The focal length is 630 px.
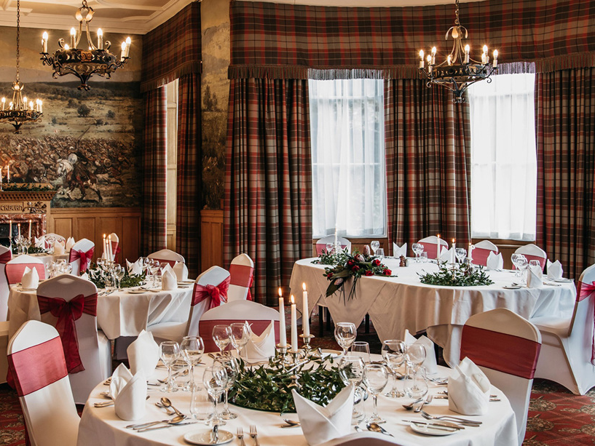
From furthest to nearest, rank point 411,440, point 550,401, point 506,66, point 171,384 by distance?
point 506,66 → point 550,401 → point 171,384 → point 411,440

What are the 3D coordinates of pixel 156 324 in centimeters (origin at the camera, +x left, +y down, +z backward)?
(118, 85, -524)

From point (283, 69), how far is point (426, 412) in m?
7.05

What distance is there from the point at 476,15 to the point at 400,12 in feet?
3.36

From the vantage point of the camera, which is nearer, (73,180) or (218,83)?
(218,83)

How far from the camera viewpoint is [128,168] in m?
11.3

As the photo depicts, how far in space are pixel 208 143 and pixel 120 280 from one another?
4547 mm

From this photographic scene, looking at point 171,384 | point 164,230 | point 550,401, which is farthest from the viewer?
point 164,230

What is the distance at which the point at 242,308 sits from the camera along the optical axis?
11.8 ft

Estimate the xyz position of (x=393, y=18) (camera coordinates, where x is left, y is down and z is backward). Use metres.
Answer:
(-1.35, -2.87, -8.84)

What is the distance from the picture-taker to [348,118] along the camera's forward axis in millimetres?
9422

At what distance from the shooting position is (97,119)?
36.1 ft

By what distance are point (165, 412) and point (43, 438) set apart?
66 centimetres

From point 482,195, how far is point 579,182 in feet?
4.81

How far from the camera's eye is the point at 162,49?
34.7 feet

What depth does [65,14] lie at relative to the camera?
34.6 ft

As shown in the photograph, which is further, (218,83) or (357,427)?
(218,83)

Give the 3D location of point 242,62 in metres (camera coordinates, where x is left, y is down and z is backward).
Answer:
(0.76, -2.23, -8.69)

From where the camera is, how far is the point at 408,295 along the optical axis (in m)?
5.25

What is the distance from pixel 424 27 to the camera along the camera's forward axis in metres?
8.82

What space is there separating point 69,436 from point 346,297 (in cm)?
359

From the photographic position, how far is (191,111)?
9.66 metres
